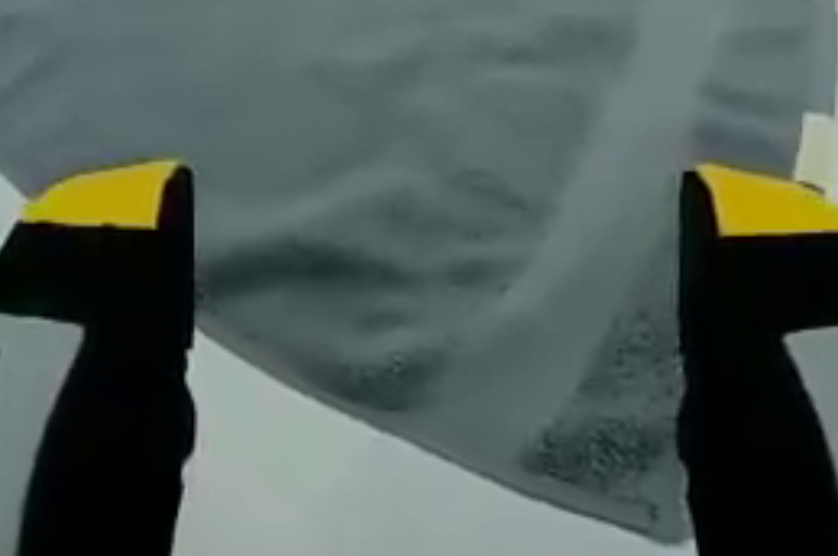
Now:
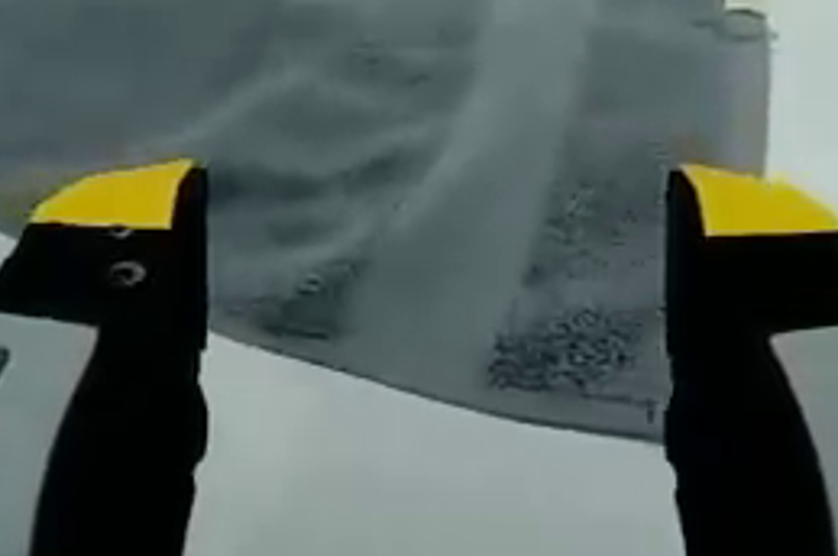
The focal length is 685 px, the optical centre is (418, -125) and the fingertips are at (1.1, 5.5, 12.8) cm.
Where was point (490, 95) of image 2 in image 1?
[574, 225]
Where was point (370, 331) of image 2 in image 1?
[438, 412]
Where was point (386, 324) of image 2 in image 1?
[453, 410]
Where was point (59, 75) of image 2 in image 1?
[169, 124]
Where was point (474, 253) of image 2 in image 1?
[538, 363]
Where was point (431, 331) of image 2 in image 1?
[491, 421]
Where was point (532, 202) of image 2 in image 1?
[595, 326]
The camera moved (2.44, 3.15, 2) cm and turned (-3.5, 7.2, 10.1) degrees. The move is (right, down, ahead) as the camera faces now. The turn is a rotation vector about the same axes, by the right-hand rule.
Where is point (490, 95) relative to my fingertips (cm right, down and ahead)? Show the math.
In image 1: (574, 225)
Lens distortion: too large to triangulate
Depth: about 21.0 cm
Right of the camera: about 2.3 cm
Down from the camera: about 7.0 cm
Offset = (right, down, depth) - fingertips = (2.3, 7.0, 21.0) - (1.1, 5.5, 12.8) = (1.2, 1.5, 8.2) cm
Would the fingertips close on that exact spot? no
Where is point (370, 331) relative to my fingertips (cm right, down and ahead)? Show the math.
In image 1: (438, 412)
Lens distortion: too large to triangulate
Depth: about 15.0 cm
Right of the camera: about -1.3 cm
Down from the camera: about 11.9 cm
Offset = (right, down, depth) - fingertips = (-1.3, 11.9, 15.0) - (1.1, 5.5, 12.8) = (-2.4, 6.4, 2.2) cm
Would the fingertips close on that exact spot? no
